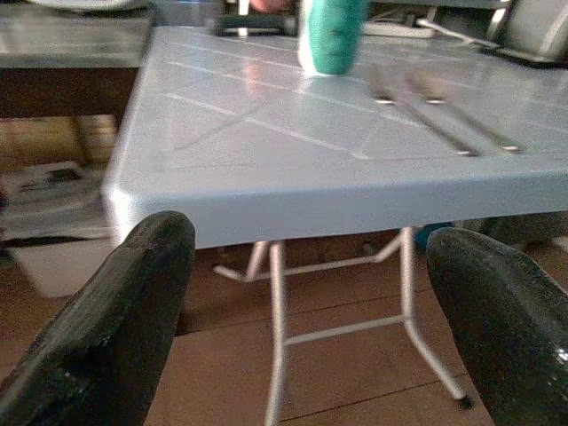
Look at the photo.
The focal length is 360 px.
So which is further, the surface at (308, 389) or the surface at (536, 170)? Format: JSON -> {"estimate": "surface at (308, 389)"}
Now find how far the surface at (308, 389) is from the surface at (490, 193). In cm, please. No need to be exact. Format: JSON -> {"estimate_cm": 75}
How far from the camera would you say the surface at (478, 287) is, in cm? No need to be exact. Format: JSON -> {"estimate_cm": 8}
How far is the surface at (466, 320) from me, looking through this camera, in cm? No need to be exact. Format: JSON -> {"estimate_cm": 8}
Can you tell if the surface at (490, 193) is more than 40 centimeters away from the camera? Format: JSON -> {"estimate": false}
How far is the surface at (227, 149) from the surface at (478, 287), in cm? No need to be exact. Format: JSON -> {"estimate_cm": 22}
